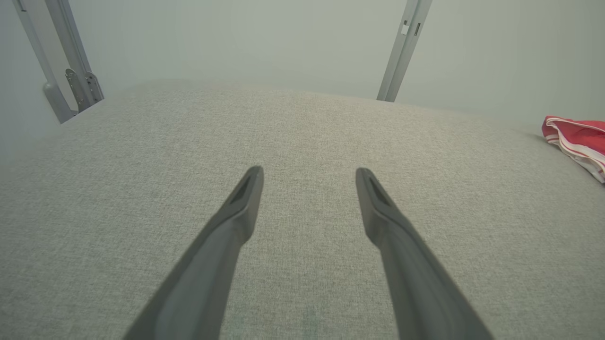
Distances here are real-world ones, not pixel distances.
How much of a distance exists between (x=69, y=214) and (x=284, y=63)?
0.67 meters

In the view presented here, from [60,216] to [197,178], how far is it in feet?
0.37

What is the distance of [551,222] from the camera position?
0.792 feet

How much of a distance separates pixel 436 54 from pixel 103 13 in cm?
101.9

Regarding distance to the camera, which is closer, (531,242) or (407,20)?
(531,242)

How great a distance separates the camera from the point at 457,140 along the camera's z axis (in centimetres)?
35.5

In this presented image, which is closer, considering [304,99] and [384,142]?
[384,142]

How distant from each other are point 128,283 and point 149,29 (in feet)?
2.57

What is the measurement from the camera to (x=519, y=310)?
0.572ft

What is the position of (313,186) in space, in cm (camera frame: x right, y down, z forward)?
(1.2, 2.5, 24.2)

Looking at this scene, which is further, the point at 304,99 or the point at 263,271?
the point at 304,99

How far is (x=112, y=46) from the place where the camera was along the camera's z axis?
699mm

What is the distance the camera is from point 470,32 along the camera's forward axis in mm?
681

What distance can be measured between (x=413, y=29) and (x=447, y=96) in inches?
10.67

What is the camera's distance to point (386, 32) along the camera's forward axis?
68.1 centimetres

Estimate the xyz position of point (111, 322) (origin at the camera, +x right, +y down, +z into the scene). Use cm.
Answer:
(-12.4, 10.5, 14.3)

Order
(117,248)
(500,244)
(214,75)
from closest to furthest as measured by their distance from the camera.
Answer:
1. (117,248)
2. (500,244)
3. (214,75)

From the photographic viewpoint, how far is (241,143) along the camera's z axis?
0.28 metres

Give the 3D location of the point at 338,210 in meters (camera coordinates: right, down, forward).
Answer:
(0.035, 0.046, 0.223)

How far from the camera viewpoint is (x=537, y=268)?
0.655 feet

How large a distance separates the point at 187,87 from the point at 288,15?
40.7 cm

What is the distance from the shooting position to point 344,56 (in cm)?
72.1

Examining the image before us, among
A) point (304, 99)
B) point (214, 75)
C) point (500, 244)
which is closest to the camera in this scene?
point (500, 244)
